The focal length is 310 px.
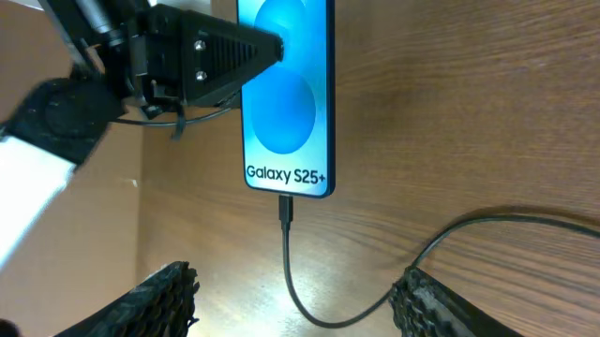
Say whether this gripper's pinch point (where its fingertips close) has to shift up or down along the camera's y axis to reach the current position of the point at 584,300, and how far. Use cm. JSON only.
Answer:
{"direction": "down", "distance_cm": 5.1}

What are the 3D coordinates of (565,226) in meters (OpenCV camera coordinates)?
(0.182, 0.040, 0.204)

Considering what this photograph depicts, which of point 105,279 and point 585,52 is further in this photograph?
point 105,279

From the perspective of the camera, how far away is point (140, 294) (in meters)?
0.070

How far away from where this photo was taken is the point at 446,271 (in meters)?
0.258

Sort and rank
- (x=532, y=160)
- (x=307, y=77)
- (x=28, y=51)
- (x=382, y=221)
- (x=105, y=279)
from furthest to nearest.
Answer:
1. (x=105, y=279)
2. (x=28, y=51)
3. (x=382, y=221)
4. (x=532, y=160)
5. (x=307, y=77)

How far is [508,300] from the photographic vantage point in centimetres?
22.5

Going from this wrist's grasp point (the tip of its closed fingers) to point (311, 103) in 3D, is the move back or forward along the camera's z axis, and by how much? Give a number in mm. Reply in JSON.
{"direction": "forward", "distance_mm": 102}

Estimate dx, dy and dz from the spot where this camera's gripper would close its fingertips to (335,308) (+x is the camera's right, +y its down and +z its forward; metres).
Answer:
(0.043, 0.125, 0.248)

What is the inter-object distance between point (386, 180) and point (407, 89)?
9.1 cm

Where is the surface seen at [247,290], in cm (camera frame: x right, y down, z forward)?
(-7.8, 19.1, 46.8)

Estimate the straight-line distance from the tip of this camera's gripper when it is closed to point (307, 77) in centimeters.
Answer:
13.7

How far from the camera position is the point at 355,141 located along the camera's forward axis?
335 millimetres

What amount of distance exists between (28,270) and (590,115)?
1.024 m

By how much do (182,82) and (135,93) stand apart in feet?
0.110

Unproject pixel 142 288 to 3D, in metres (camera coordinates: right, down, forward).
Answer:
(-0.037, 0.029, 0.073)

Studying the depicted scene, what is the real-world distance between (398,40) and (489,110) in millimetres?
115

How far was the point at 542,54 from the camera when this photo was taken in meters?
0.218

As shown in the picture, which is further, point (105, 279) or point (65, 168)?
point (105, 279)

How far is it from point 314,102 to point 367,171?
0.148 meters

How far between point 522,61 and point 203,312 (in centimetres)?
59.7

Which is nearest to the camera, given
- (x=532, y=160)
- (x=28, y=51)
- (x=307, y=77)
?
(x=307, y=77)

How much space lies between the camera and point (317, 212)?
1.215ft

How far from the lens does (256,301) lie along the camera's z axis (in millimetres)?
449

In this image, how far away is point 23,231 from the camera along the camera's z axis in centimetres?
25.6

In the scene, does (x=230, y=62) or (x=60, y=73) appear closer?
(x=230, y=62)

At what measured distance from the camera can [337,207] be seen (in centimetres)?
34.7
